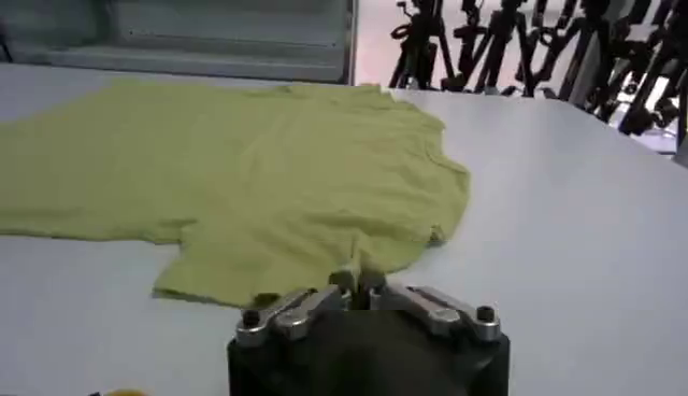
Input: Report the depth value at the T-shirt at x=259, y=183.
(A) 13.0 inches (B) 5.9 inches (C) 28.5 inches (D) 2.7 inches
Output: A
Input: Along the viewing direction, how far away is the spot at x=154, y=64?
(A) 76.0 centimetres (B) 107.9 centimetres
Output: B
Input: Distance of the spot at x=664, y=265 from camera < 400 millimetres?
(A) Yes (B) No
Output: A
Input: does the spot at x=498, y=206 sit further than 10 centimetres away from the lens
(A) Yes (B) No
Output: A
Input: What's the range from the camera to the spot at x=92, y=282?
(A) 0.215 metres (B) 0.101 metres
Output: A
